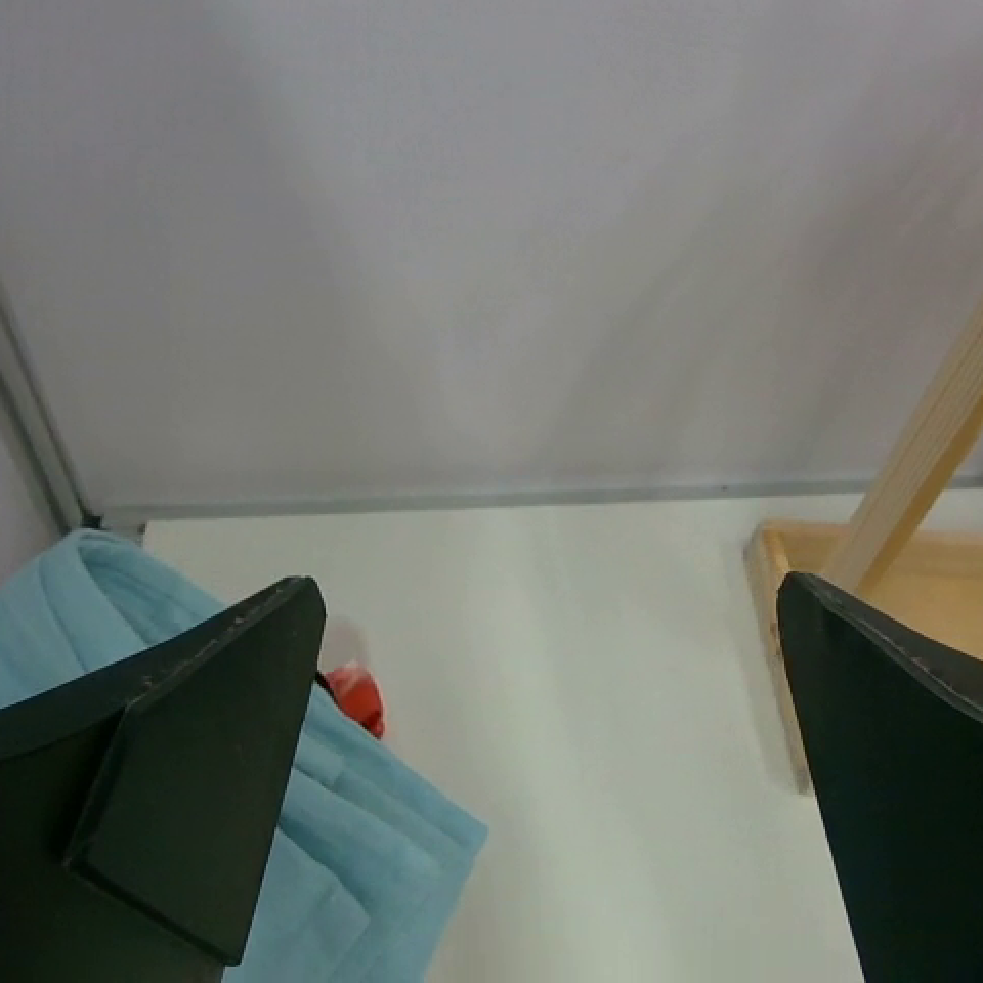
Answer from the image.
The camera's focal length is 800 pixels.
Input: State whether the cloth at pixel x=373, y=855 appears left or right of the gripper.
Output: Left.
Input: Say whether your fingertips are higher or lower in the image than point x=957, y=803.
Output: Higher.
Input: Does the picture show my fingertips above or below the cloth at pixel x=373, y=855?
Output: Above.
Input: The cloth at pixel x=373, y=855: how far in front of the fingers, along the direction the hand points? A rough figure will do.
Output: 2 centimeters.
